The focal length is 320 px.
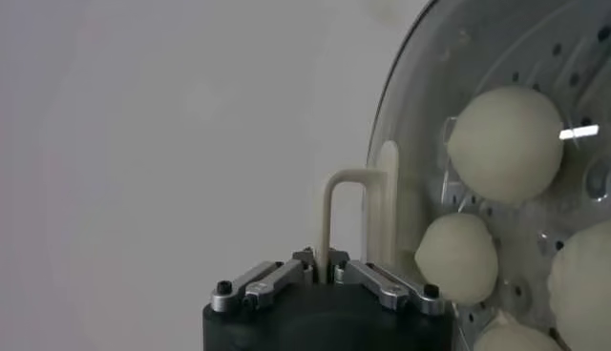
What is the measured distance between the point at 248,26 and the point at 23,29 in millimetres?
338

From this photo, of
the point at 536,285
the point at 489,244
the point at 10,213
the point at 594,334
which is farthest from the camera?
the point at 10,213

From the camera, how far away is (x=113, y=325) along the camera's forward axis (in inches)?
18.61

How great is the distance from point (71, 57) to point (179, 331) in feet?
1.488

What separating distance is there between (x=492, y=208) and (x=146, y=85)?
498 millimetres

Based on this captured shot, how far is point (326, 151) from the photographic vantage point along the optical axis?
0.505 meters

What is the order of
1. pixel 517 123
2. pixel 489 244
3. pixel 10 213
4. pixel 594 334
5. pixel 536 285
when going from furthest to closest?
1. pixel 10 213
2. pixel 489 244
3. pixel 536 285
4. pixel 517 123
5. pixel 594 334

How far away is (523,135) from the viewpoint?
0.596 ft

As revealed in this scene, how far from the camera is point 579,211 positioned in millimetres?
181

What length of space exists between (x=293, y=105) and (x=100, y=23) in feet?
1.075

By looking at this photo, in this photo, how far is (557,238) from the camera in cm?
19.4

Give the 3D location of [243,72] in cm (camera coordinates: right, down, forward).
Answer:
(-10.1, -16.8, 50.0)

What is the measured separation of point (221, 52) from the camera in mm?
500

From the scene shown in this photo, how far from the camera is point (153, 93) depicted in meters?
0.490

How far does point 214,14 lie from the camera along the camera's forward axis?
50.2 centimetres

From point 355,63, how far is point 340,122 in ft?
0.329

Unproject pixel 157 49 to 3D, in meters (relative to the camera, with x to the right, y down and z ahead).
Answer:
(-0.238, -0.203, 0.494)

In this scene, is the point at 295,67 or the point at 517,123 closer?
the point at 517,123

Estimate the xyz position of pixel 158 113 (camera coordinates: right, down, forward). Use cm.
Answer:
(-23.3, -9.9, 49.1)

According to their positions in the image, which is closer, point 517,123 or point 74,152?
point 517,123

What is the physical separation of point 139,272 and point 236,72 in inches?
13.63

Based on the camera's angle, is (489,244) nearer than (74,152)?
Yes

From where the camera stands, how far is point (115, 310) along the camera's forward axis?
474 millimetres
